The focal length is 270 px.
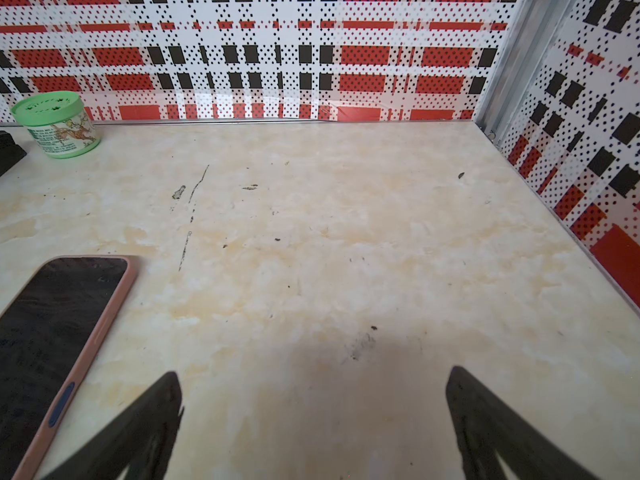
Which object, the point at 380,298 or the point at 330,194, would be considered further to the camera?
the point at 330,194

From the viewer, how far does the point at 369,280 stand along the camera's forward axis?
0.216 m

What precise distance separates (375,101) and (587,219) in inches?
11.64

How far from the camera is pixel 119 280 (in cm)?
19.5

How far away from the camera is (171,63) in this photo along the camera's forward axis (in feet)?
1.271

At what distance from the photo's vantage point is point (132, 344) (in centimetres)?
17.8

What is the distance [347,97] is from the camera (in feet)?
1.370

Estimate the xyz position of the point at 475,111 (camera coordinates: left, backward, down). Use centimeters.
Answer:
(-24.0, -42.4, -18.8)

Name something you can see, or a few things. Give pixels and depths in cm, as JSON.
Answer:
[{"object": "pink case", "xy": [104, 316], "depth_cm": 17.8}]

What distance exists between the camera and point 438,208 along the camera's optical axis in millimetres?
271

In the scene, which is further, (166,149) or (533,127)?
(533,127)

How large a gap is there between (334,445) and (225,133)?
35.3cm

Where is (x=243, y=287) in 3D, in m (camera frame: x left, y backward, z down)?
(0.060, -0.208, 0.034)

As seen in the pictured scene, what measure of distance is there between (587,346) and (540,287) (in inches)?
1.73

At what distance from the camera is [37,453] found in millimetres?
135

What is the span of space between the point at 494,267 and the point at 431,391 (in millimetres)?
115

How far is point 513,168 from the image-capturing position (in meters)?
0.316

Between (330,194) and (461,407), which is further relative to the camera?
(330,194)
